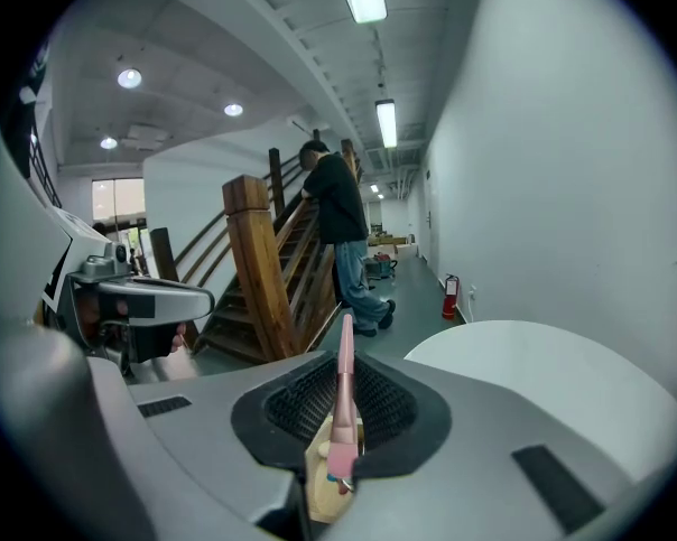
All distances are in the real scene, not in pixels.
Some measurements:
### Tell me the distance between pixel (404,177) and pixel (294,146).
3.03 metres.

### I'd like to know the distance between pixel (209,356) and pixel (397,329).
1.95 metres.

### Please report the distance between the lens and pixel (294,146).
3.56 metres.

### camera distance: pixel (404,177) less than pixel (209,356)?
No.

